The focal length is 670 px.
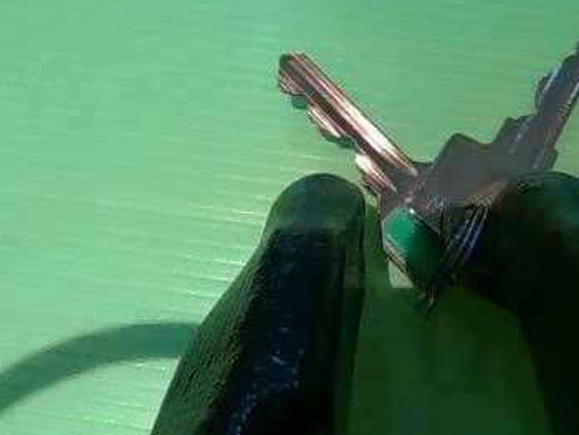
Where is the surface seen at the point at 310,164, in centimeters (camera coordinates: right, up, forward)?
(0.4, 0.9, 10.8)

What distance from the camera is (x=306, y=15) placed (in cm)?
11.8

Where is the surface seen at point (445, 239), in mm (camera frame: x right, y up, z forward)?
(26, -4, 109)

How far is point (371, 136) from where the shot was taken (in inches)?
4.31

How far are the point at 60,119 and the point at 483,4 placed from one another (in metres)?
0.08

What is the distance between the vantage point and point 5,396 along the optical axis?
101 millimetres

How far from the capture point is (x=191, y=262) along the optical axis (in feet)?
0.34

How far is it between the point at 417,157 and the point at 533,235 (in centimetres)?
2.6

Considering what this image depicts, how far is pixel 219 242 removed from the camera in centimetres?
10.4

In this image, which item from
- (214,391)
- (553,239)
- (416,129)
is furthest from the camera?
(416,129)

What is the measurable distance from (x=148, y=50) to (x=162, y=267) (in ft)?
0.13

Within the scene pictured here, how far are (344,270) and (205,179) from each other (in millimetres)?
33

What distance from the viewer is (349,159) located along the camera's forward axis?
10.9 centimetres

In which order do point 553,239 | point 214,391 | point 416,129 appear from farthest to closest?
point 416,129 > point 553,239 > point 214,391

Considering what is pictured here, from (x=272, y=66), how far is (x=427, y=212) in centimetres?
3.7

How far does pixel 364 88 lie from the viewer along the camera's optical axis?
111mm

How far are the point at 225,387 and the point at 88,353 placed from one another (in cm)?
4.3

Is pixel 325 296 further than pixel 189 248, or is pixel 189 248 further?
pixel 189 248

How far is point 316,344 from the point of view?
6.8 cm

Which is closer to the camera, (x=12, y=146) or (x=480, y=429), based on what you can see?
(x=480, y=429)

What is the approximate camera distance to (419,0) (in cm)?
11.6

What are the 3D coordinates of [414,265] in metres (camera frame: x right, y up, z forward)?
(0.020, -0.008, 0.107)
